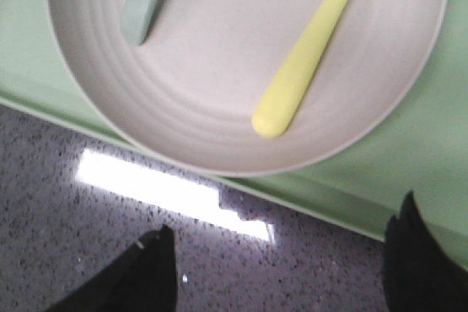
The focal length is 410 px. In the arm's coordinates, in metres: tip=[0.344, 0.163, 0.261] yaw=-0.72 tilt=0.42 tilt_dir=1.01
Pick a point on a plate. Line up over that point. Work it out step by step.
Plate: at (179, 94)
Going straight down, the gripper lands at: (291, 210)
Gap right in the image ≈ -0.069 m
Gap up in the image ≈ 0.073 m
Image right, in the arm's axes = (cos(yaw), sin(yaw)) = (cos(-0.72), sin(-0.72)) = (0.752, -0.659)
Image up, in the arm's axes = (-sin(yaw), cos(yaw)) = (0.659, 0.752)
Move = gap right × image right + gap up × image up = -0.069 × (0.752, -0.659) + 0.073 × (0.659, 0.752) = (-0.004, 0.100) m
Goal = tip + move = (0.344, 0.163) + (-0.004, 0.100) = (0.340, 0.263) m
Length of the move = √((-0.004)² + 0.100²) = 0.100 m
Lined up before the move (within 0.02 m)? 0.100 ≥ 0.02, so no
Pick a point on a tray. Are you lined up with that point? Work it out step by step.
Tray: at (459, 142)
Going straight down, the gripper lands at: (291, 210)
Gap right in the image ≈ 0.102 m
Gap up in the image ≈ 0.039 m
Image right, in the arm's axes = (cos(yaw), sin(yaw)) = (cos(-0.72), sin(-0.72)) = (0.752, -0.659)
Image up, in the arm's axes = (-sin(yaw), cos(yaw)) = (0.659, 0.752)
Move = gap right × image right + gap up × image up = 0.102 × (0.752, -0.659) + 0.039 × (0.659, 0.752) = (0.102, -0.038) m
Goal = tip + move = (0.344, 0.163) + (0.102, -0.038) = (0.446, 0.125) m
Length of the move = √(0.102² + (-0.038)²) = 0.109 m
Lined up (within 0.02 m)? 0.109 ≥ 0.02, so no
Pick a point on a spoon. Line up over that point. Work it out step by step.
Spoon: at (278, 105)
Going straight down, the gripper lands at: (291, 210)
Gap right in the image ≈ -0.006 m
Gap up in the image ≈ 0.063 m
Image right, in the arm's axes = (cos(yaw), sin(yaw)) = (cos(-0.72), sin(-0.72)) = (0.752, -0.659)
Image up, in the arm's axes = (-sin(yaw), cos(yaw)) = (0.659, 0.752)
Move = gap right × image right + gap up × image up = -0.006 × (0.752, -0.659) + 0.063 × (0.659, 0.752) = (0.037, 0.051) m
Goal = tip + move = (0.344, 0.163) + (0.037, 0.051) = (0.381, 0.214) m
Length of the move = √(0.037² + 0.051²) = 0.063 m
Lined up before the move (within 0.02 m)? 0.063 ≥ 0.02, so no
